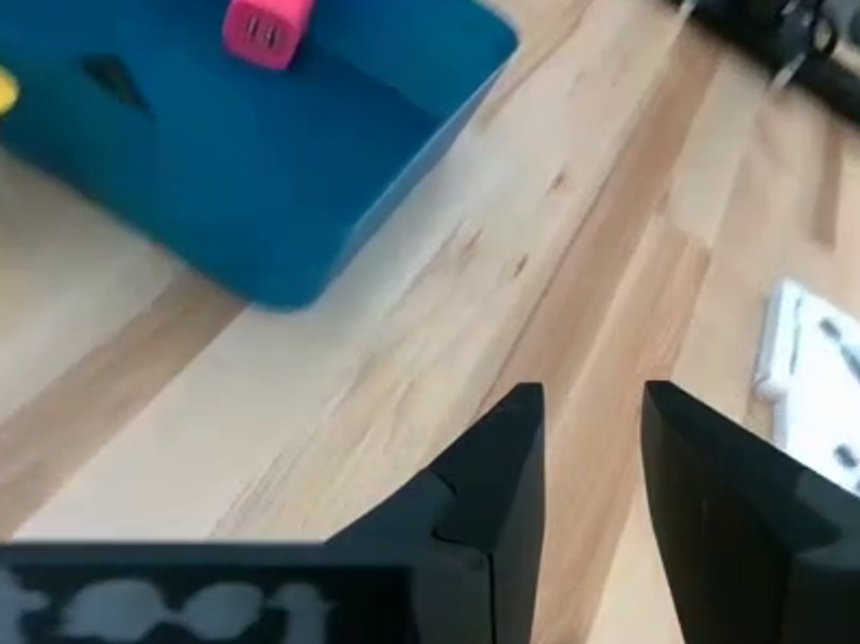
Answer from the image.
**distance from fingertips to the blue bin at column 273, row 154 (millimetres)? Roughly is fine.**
264

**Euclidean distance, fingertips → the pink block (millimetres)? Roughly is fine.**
299

